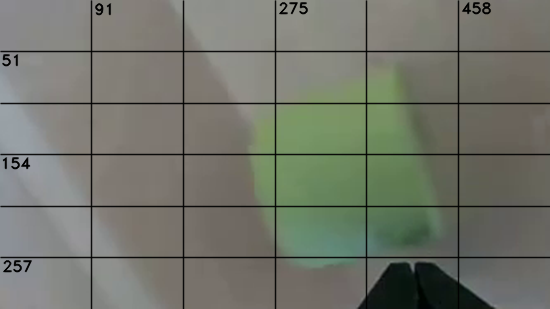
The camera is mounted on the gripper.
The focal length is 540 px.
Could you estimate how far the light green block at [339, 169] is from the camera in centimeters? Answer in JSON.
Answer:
{"result_cm": 10.0}
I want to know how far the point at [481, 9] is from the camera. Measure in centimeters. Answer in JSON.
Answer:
{"result_cm": 9.6}
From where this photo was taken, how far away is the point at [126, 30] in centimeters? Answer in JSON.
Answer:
{"result_cm": 12.5}
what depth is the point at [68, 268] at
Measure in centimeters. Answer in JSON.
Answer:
{"result_cm": 14.2}
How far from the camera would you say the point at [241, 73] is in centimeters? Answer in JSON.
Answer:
{"result_cm": 11.6}
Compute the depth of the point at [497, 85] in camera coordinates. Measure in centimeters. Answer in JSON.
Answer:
{"result_cm": 9.7}
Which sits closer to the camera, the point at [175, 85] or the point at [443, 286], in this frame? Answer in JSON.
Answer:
{"result": "point at [443, 286]"}
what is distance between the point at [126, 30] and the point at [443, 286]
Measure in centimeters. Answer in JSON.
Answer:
{"result_cm": 8.7}
